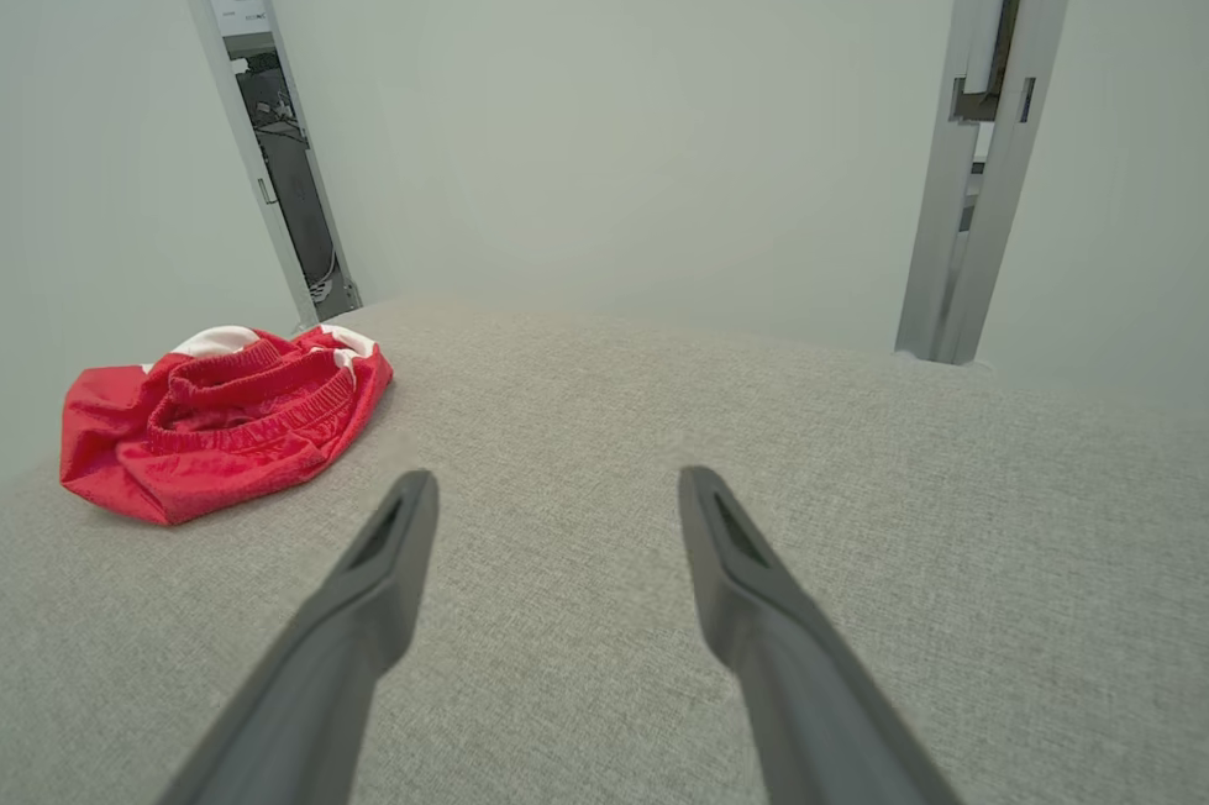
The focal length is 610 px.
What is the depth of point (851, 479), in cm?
27.9
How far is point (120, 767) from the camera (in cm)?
23.0
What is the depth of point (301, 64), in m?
1.005
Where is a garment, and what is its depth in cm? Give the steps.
Pixel: (221, 421)
Edges: (59, 471), (387, 363)
Size in pixels = √((387 - 59)² + (471 - 363)²) = 345 px
Physical size ≈ 19.9 cm
Distance = focal length · physical size / size in pixels = 610 · 19.9 / 345 = 35.2 cm
